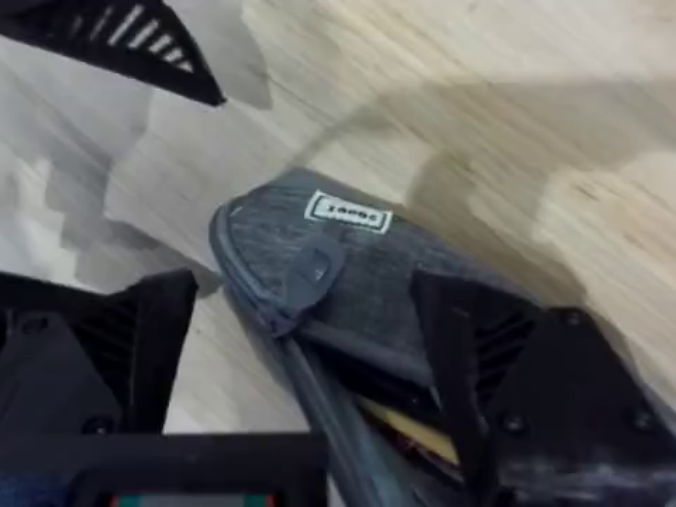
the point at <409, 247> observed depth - 0.23 m
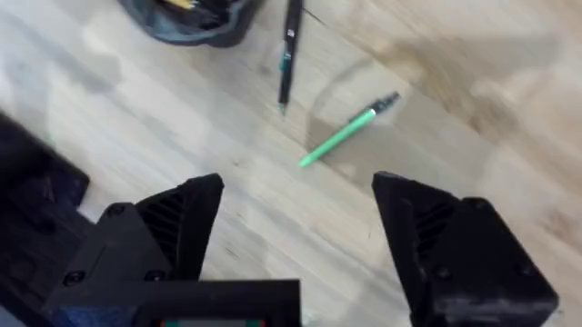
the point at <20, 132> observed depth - 0.51 m
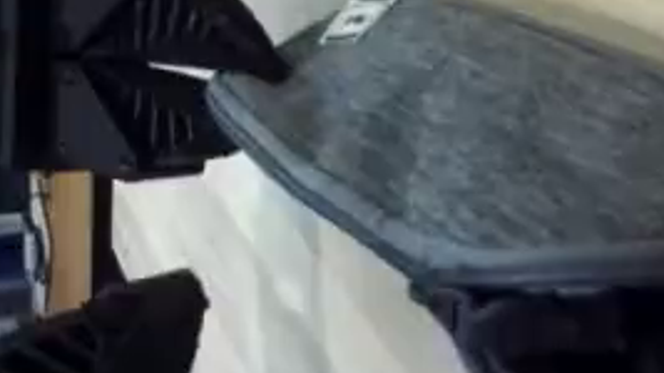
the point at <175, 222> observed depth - 0.73 m
